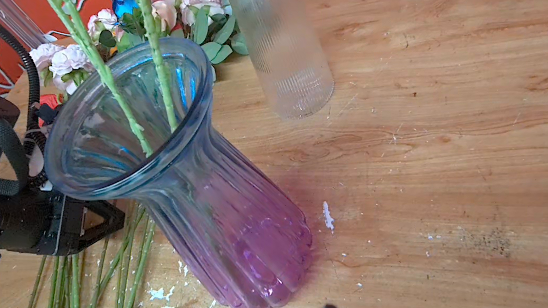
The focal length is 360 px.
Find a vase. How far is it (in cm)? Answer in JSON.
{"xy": [228, 219], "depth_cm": 23.4}
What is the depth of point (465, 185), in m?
0.32
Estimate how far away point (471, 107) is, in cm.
35.9
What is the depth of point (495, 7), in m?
0.42
